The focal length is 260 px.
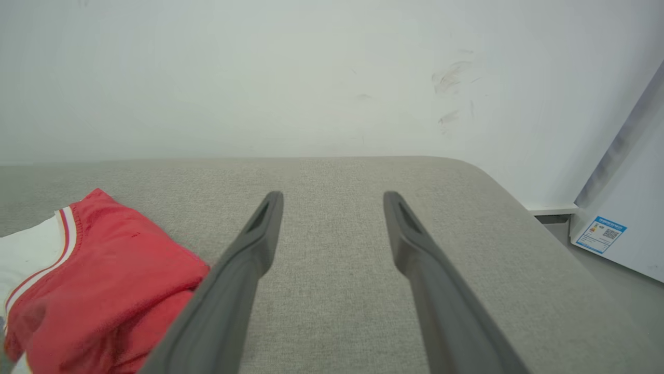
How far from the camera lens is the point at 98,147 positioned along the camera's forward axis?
0.59 metres

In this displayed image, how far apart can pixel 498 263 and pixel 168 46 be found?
655 mm

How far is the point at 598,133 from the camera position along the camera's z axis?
2.139ft

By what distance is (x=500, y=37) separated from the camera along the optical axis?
51.5 cm

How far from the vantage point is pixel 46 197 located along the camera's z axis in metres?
0.34

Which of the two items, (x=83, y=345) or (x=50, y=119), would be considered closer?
(x=83, y=345)

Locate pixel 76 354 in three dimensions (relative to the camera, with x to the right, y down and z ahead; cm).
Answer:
(-16.2, 10.8, 14.9)

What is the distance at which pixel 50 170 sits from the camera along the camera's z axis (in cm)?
41.3

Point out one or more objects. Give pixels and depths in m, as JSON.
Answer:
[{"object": "pale wall", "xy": [332, 78], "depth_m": 0.543}, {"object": "garment", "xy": [103, 280], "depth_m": 0.188}]

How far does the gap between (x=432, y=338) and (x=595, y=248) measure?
0.99m

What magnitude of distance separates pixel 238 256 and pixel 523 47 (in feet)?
2.31

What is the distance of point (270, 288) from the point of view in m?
0.23

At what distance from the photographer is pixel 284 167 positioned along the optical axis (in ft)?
1.41

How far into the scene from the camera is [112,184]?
370mm

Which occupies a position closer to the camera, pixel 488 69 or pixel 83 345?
pixel 83 345

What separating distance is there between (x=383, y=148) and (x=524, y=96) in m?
0.35

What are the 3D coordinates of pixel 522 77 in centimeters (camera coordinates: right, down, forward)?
(43.5, -24.1, 56.2)

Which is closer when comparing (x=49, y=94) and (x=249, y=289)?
(x=249, y=289)
